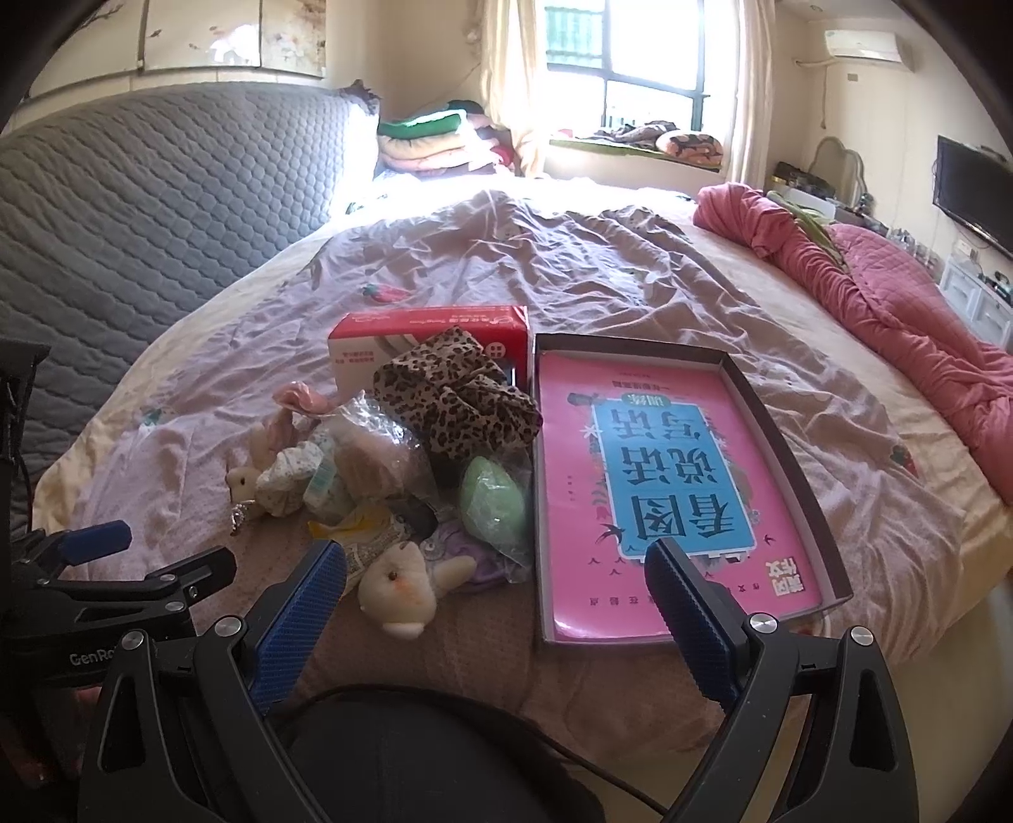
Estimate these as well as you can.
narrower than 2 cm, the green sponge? no
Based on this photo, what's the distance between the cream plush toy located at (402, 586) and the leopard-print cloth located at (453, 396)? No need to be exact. About 12 cm.
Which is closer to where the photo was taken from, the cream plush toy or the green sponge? It looks like the cream plush toy is nearer.
